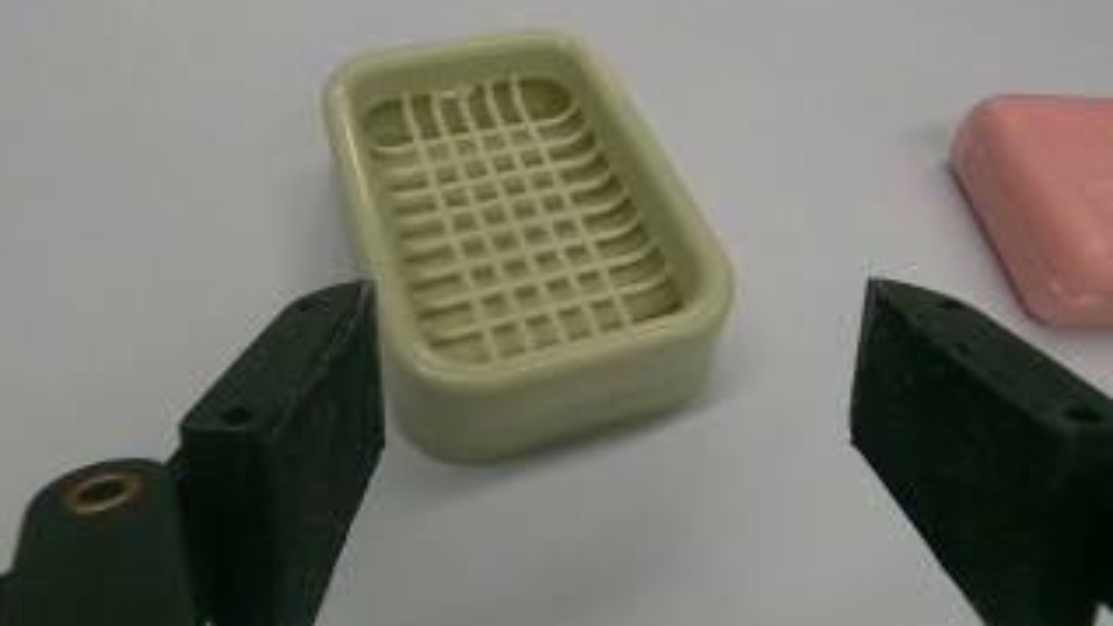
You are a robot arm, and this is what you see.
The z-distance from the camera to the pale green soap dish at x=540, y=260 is 20.6 centimetres.
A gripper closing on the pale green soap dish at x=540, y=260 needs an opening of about 8.3 centimetres.
